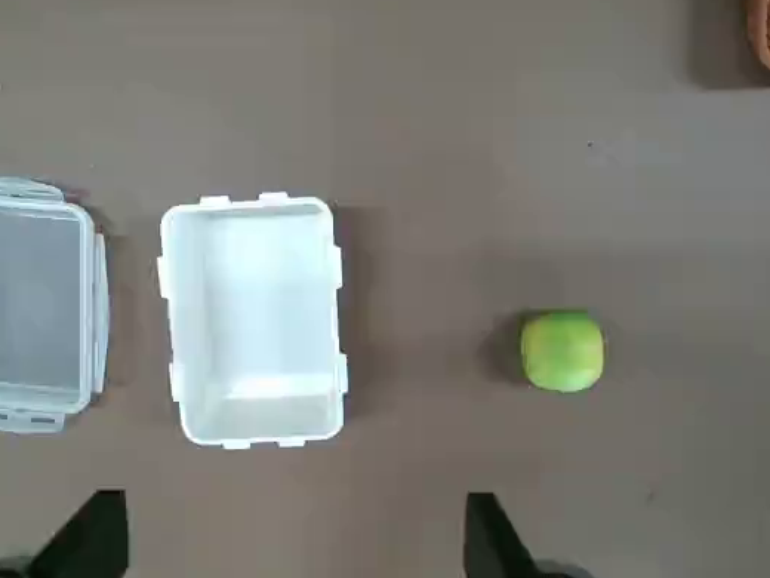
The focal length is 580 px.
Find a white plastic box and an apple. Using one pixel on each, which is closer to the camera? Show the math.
White plastic box: pixel (250, 320), depth ≈ 61.6 cm
Apple: pixel (563, 353), depth ≈ 54.9 cm
Compare the depths: 54.9 < 61.6
Closer to the camera: apple
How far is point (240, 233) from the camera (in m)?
0.599
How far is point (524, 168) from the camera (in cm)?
58.5
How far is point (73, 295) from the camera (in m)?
0.614
